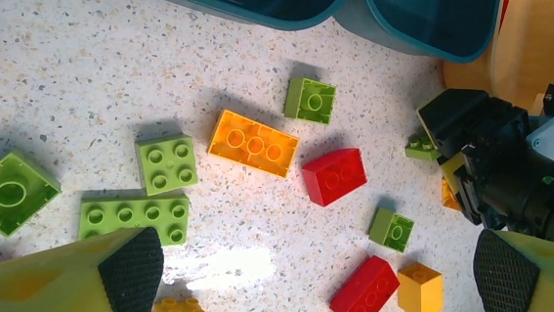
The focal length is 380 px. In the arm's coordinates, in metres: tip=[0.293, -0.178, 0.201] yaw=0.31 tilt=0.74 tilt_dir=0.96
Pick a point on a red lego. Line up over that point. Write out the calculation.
Red lego: at (365, 292)
Where the gripper would land: (157, 154)
Gap right in the image ≈ 0.171 m
Gap up in the image ≈ -0.140 m
Image right, in the arm's axes = (cos(yaw), sin(yaw)) = (cos(0.31), sin(0.31)) = (0.952, 0.305)
Image up, in the arm's axes = (-sin(yaw), cos(yaw)) = (-0.305, 0.952)
Move = gap right * image right + gap up * image up = 0.171 * (0.952, 0.305) + (-0.140) * (-0.305, 0.952) = (0.205, -0.081) m
Goal = tip + move = (0.293, -0.178) + (0.205, -0.081) = (0.498, -0.259) m
Distance to move = sqrt(0.205^2 + (-0.081)^2) = 0.220 m
Lined up already (within 0.02 m)? 0.220 >= 0.02, so no
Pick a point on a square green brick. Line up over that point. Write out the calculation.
Square green brick: at (309, 97)
Where the gripper would land: (157, 154)
Gap right in the image ≈ 0.110 m
Gap up in the image ≈ 0.033 m
Image right, in the arm's axes = (cos(yaw), sin(yaw)) = (cos(0.31), sin(0.31)) = (0.952, 0.305)
Image up, in the arm's axes = (-sin(yaw), cos(yaw)) = (-0.305, 0.952)
Move = gap right * image right + gap up * image up = 0.110 * (0.952, 0.305) + 0.033 * (-0.305, 0.952) = (0.095, 0.065) m
Goal = tip + move = (0.293, -0.178) + (0.095, 0.065) = (0.388, -0.113) m
Distance to move = sqrt(0.095^2 + 0.065^2) = 0.115 m
Lined up already (within 0.02 m)? 0.115 >= 0.02, so no
